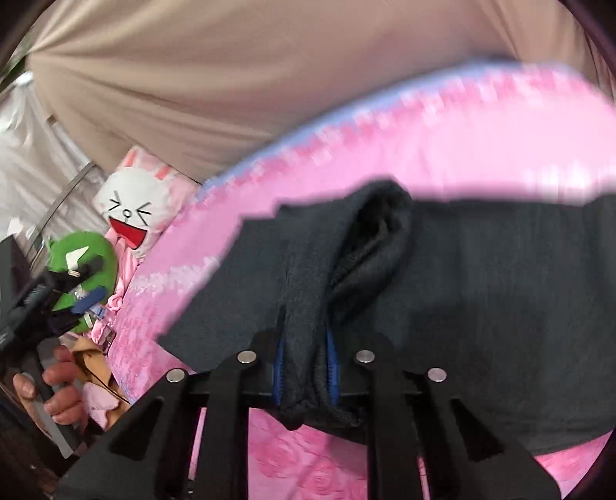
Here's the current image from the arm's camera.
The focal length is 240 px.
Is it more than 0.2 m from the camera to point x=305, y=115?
Yes.

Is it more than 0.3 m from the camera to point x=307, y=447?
No.

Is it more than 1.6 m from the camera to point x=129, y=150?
No.

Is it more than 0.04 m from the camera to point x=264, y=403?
Yes.

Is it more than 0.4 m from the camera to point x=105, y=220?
Yes.

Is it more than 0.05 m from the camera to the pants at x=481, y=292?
Yes.

